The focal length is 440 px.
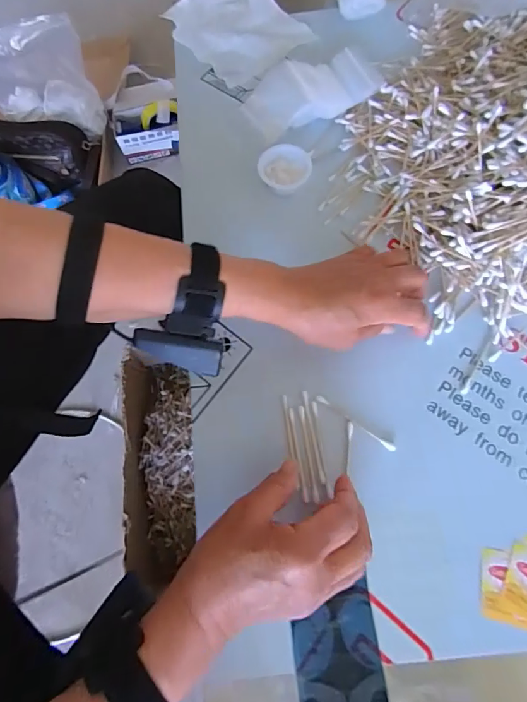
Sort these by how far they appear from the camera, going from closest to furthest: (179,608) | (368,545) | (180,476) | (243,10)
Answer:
(179,608), (368,545), (243,10), (180,476)

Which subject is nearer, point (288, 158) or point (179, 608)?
point (179, 608)

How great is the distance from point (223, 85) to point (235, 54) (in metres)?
0.05

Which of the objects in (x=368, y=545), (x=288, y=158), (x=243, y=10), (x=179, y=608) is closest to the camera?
(x=179, y=608)

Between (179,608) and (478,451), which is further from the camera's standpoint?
(478,451)

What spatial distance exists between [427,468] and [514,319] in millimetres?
152

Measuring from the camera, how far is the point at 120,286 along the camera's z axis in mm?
293

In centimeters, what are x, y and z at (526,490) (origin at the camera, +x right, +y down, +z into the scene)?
(20.3, 9.8, 38.1)

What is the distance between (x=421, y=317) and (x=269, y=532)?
0.19 metres

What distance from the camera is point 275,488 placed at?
0.34m

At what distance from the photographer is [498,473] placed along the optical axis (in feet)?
1.26

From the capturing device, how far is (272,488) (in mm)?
338

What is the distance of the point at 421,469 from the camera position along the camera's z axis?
0.39 meters

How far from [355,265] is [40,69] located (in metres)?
0.81

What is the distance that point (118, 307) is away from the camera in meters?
0.30

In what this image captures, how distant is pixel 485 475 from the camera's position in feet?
1.26

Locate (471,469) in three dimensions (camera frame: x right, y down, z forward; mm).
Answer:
(165, 85, 386)

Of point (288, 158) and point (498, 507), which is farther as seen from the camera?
point (288, 158)

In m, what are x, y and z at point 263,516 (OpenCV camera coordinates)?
(-0.001, 0.101, 0.321)

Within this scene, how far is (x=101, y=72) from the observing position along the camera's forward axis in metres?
1.05

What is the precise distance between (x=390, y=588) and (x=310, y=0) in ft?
2.17

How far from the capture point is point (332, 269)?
359 mm

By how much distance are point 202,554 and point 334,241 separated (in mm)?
290
